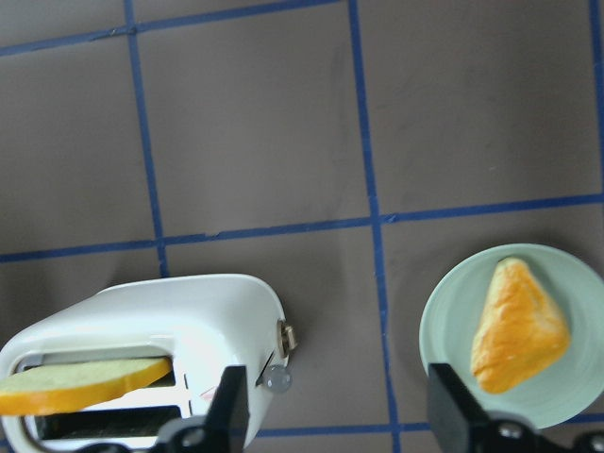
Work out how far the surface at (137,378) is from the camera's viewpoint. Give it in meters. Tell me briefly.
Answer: About 0.312 metres from the camera.
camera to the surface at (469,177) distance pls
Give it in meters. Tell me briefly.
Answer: Roughly 0.457 metres from the viewpoint.
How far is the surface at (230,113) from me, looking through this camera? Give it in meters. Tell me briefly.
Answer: 0.478 metres, roughly.
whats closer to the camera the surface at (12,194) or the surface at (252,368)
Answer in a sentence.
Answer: The nearer one is the surface at (252,368).
